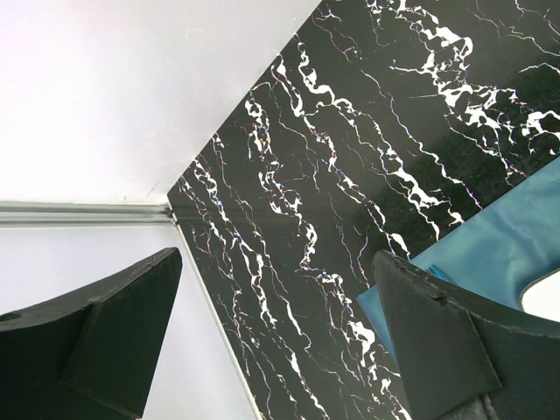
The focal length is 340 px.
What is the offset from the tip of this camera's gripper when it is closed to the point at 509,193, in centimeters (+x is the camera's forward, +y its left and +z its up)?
(19.1, -23.2, 3.9)

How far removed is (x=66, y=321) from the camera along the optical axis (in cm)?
7.2

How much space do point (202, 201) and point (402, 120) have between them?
0.378 meters

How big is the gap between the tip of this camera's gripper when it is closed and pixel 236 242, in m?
0.436

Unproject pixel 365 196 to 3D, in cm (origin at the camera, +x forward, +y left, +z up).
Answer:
(44.0, -10.8, 2.2)

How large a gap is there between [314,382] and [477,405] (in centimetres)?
45.2

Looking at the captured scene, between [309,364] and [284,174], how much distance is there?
0.279 meters

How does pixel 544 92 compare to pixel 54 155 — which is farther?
pixel 54 155

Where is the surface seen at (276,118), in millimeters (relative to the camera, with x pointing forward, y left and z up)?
(531, 8, 147)

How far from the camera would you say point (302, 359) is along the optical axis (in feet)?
1.623

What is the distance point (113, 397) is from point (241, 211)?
485 mm

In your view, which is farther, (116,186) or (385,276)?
(116,186)

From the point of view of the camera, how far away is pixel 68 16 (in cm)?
34.9

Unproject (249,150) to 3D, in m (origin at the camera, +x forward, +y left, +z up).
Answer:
(0.563, 0.052, 0.103)

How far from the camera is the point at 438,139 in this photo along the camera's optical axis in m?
0.386

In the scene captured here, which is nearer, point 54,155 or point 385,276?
point 385,276

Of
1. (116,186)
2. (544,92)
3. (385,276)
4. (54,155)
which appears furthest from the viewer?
(116,186)

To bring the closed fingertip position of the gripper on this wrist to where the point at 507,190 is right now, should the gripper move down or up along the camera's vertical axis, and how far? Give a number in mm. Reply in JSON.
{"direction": "up", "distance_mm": 43}

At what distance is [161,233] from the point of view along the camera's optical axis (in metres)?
0.709

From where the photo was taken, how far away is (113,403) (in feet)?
0.300

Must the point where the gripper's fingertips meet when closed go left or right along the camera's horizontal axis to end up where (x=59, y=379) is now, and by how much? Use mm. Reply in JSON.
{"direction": "left", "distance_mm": 44}

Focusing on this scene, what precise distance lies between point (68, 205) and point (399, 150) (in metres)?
0.532

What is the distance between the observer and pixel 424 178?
395mm

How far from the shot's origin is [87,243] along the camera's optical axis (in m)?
0.583

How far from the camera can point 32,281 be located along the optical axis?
49.2 centimetres

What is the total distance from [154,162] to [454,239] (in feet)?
1.601

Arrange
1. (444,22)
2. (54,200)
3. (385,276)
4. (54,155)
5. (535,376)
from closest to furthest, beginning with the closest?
1. (535,376)
2. (385,276)
3. (444,22)
4. (54,155)
5. (54,200)
